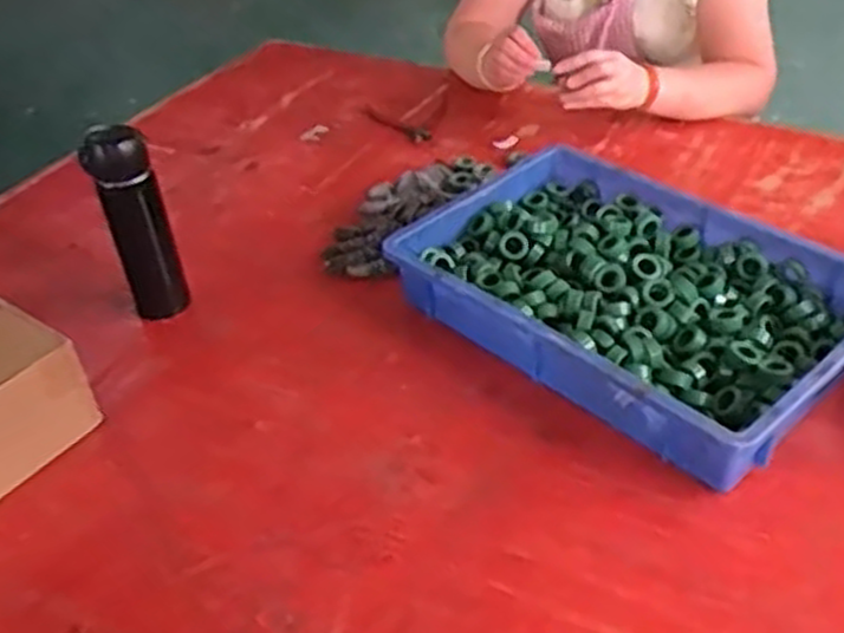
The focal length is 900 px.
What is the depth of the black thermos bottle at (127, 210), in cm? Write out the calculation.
Edge pixels: (102, 125), (163, 319)
True span ≈ 22.2 cm
Span in pixels = √((163 - 102)² + (319 - 125)²) = 203 px
Depth = focal length · true span / span in pixels = 900 · 22.2 / 203 = 98.4 cm
